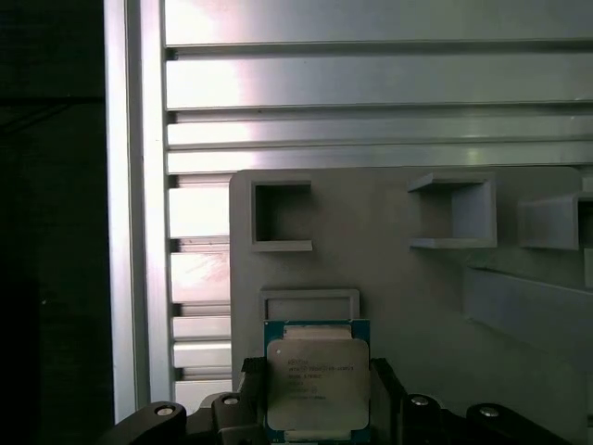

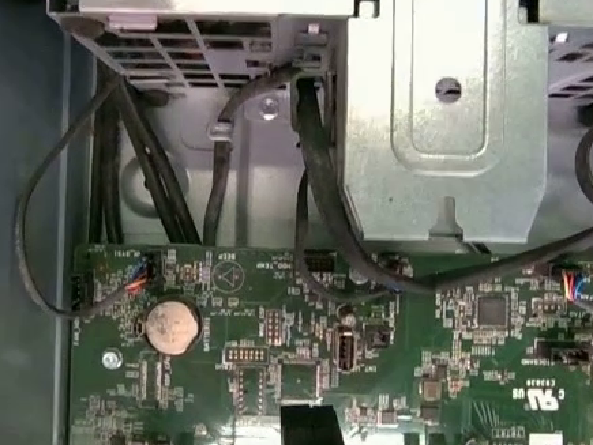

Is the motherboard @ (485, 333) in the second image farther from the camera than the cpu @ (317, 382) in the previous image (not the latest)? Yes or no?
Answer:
yes
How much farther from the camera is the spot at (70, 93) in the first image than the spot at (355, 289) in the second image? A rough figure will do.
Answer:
857 mm
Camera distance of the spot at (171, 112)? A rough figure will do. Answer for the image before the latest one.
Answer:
about 230 mm
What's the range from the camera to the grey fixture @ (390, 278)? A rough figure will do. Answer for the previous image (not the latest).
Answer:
about 222 mm
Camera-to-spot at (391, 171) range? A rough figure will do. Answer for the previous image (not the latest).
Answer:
about 224 mm
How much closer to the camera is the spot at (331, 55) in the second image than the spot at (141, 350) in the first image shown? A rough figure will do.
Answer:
83 mm
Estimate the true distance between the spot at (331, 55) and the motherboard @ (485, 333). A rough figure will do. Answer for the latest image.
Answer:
about 128 mm
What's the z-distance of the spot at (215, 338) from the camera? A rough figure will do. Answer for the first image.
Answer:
about 229 mm
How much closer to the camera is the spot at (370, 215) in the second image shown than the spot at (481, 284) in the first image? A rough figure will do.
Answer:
78 mm
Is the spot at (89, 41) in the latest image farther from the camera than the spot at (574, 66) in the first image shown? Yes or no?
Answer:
no
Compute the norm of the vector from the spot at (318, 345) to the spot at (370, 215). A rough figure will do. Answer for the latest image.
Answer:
about 96 mm
